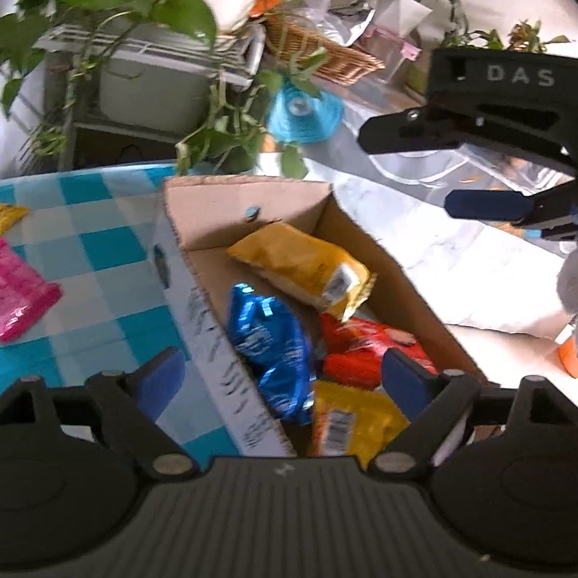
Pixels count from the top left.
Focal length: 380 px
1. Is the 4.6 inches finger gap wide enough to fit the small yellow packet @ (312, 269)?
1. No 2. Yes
2. Yes
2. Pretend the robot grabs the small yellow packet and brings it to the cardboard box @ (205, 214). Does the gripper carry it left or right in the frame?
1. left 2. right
1. left
